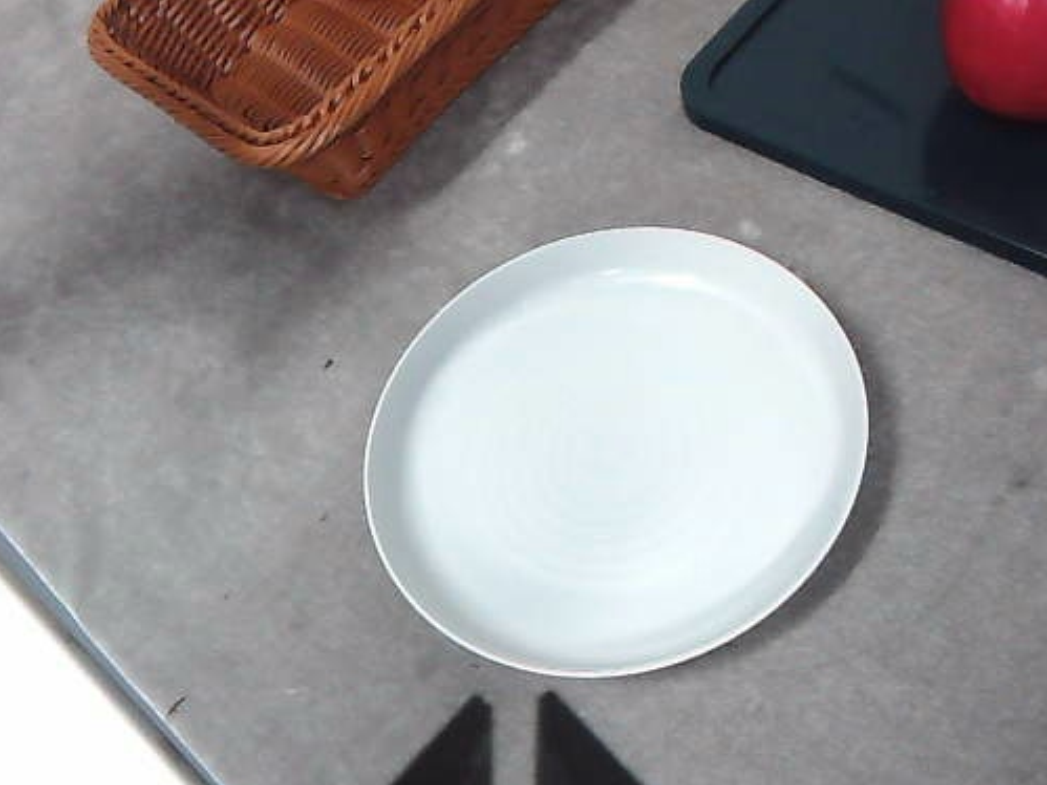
Prompt: Pushing the glossy red tomato at 1035,59 rightward: does that bring it nearer the image centre?
Response: No.

Prompt: For the dark tray at 836,87 to come early in a sideways sweep across the picture, which side should the sweep start on, right or left?
Response: Right.

Prompt: Pushing the dark tray at 836,87 leftward: does that bring it nearer the image centre?
Response: Yes.

